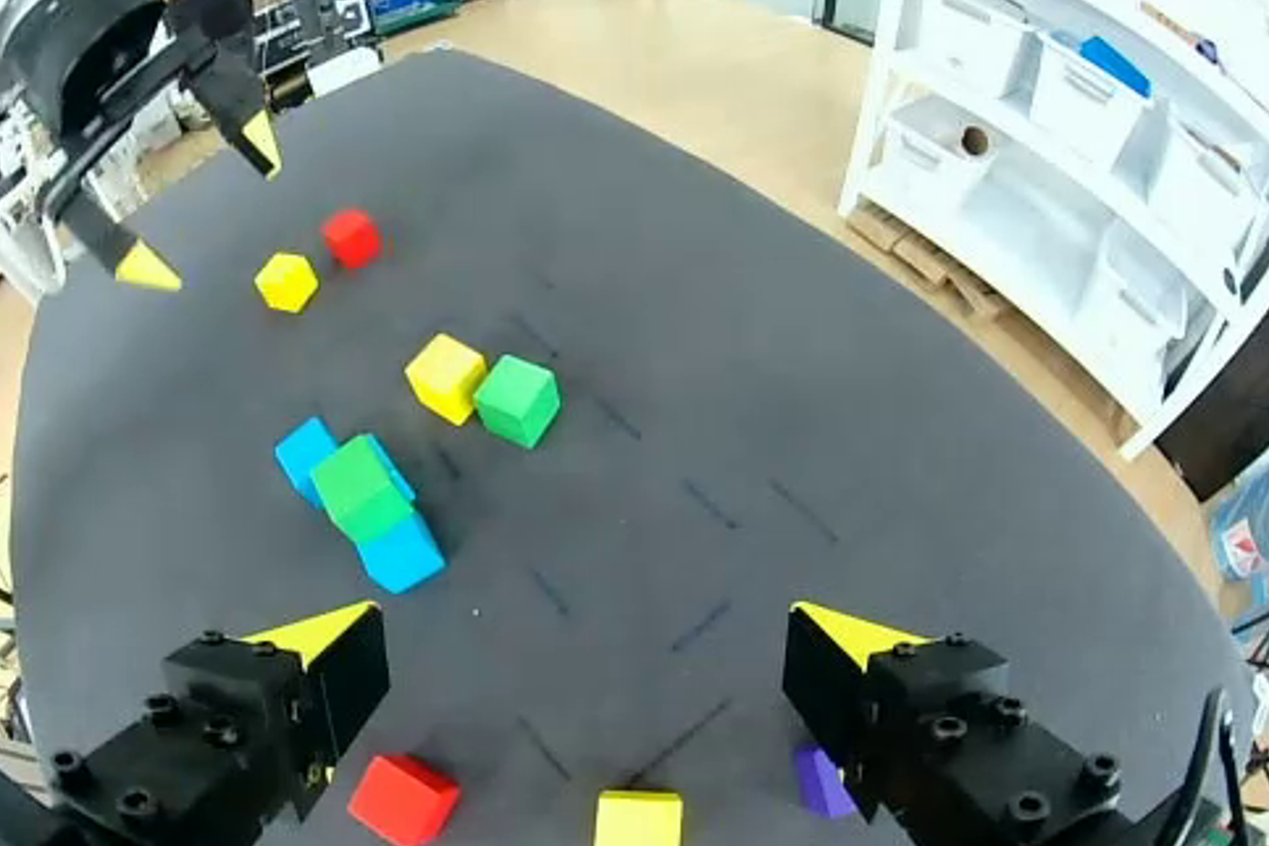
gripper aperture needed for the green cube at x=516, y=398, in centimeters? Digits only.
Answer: 3.6
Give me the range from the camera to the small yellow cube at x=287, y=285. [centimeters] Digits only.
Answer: 33.8
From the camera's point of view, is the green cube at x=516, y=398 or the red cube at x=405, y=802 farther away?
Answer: green cube
